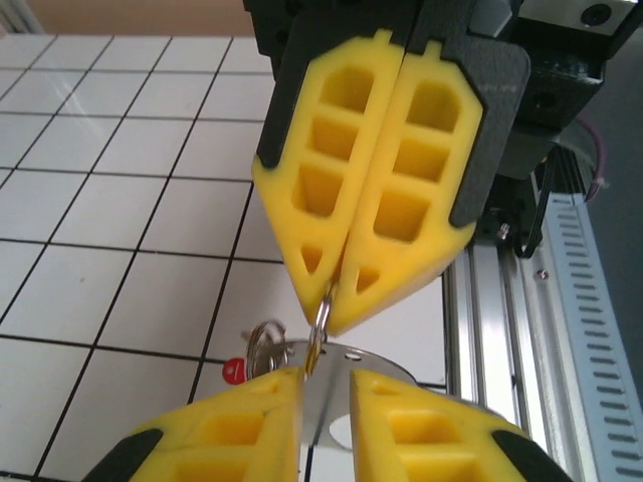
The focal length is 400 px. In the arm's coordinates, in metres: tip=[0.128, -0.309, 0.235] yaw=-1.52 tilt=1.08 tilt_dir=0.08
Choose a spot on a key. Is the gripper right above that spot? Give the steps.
Key: pixel (233, 370)
Going straight down, the gripper lands at: (341, 476)
Error right in the picture ≈ -0.085 m
Error up in the picture ≈ 0.076 m
Picture right, in the arm's axes = (cos(yaw), sin(yaw)) = (cos(-1.52), sin(-1.52)) = (0.051, -0.999)
Picture up, in the arm's axes = (-sin(yaw), cos(yaw)) = (0.999, 0.051)
Move = error right · picture right + error up · picture up = -0.085 · (0.051, -0.999) + 0.076 · (0.999, 0.051) = (0.072, 0.089) m
New position = tip + move = (0.128, -0.309) + (0.072, 0.089) = (0.200, -0.220) m
Distance to move = √(0.072² + 0.089²) = 0.114 m
Lined up (within 0.02 m)? 0.114 ≥ 0.02, so no
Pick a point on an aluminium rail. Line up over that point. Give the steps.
Aluminium rail: pixel (485, 321)
Going straight down, the gripper lands at: (341, 476)
Error right in the picture ≈ 0.125 m
Error up in the picture ≈ 0.114 m
Picture right, in the arm's axes = (cos(yaw), sin(yaw)) = (cos(-1.52), sin(-1.52)) = (0.051, -0.999)
Picture up, in the arm's axes = (-sin(yaw), cos(yaw)) = (0.999, 0.051)
Move = error right · picture right + error up · picture up = 0.125 · (0.051, -0.999) + 0.114 · (0.999, 0.051) = (0.120, -0.119) m
New position = tip + move = (0.128, -0.309) + (0.120, -0.119) = (0.248, -0.428) m
Distance to move = √(0.120² + (-0.119)²) = 0.169 m
Lined up before the move (within 0.02 m)? 0.169 ≥ 0.02, so no
